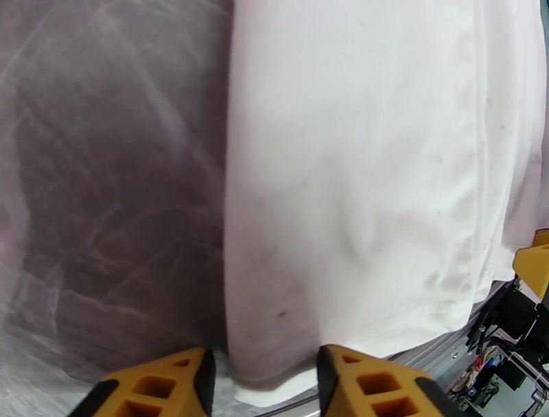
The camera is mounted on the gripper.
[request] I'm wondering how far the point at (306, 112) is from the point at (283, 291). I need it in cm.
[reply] 5.0 centimetres
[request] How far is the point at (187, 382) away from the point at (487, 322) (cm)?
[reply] 38.2 centimetres
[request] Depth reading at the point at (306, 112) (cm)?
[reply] 6.5 centimetres
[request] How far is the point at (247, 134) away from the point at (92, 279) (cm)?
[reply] 5.3 centimetres
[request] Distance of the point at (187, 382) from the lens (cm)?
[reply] 6.5 centimetres
